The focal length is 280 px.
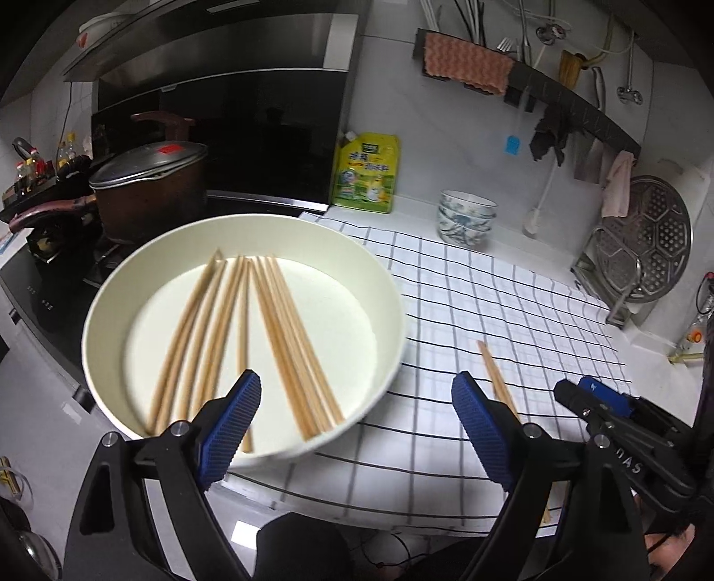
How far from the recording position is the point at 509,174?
50.5cm

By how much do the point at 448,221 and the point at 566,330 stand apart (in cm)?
30.0

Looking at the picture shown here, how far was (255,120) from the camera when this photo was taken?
45.0 centimetres

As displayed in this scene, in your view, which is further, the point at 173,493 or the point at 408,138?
the point at 408,138

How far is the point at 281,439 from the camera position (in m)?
0.178

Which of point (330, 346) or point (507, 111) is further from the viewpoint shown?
point (507, 111)

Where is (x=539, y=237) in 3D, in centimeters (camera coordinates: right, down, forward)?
(46.8, -16.0, 57.6)

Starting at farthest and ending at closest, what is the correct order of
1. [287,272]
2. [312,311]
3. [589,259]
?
[589,259]
[287,272]
[312,311]

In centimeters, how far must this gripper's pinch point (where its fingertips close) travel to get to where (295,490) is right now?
12.2

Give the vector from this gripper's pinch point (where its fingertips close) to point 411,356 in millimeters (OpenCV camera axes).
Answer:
(60, 27, 163)

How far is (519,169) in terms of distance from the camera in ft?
1.608

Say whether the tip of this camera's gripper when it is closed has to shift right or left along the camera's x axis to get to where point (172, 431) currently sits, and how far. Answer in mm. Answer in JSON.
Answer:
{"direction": "left", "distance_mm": 59}

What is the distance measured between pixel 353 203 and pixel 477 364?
1.405 feet

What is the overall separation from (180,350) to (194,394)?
48 millimetres

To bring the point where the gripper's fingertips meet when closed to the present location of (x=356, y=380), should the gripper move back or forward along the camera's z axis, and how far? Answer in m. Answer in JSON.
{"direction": "forward", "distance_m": 0.102}

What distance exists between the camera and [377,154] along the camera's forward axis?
1.746ft

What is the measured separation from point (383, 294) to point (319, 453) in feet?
0.514

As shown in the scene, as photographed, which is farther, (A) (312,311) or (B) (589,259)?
(B) (589,259)

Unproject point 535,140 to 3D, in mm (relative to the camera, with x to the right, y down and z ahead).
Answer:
(363, -324, 397)

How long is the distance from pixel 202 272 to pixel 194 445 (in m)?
0.286

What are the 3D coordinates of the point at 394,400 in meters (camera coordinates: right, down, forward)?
(0.036, 0.096, 0.247)

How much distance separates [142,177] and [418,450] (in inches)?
16.16

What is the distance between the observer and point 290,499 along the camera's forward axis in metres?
0.158

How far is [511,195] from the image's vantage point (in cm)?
53.3

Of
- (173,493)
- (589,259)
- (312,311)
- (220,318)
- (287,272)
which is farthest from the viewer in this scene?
(589,259)

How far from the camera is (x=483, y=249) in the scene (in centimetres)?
54.9

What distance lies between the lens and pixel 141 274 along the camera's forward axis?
9.16 inches
